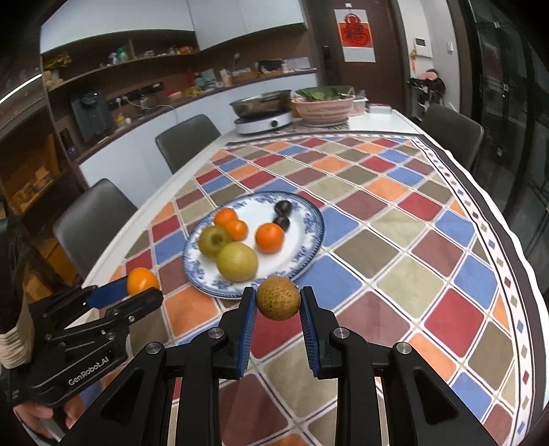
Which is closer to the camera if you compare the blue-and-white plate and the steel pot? the blue-and-white plate
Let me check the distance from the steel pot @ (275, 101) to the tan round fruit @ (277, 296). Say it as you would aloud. seventy-seven centimetres
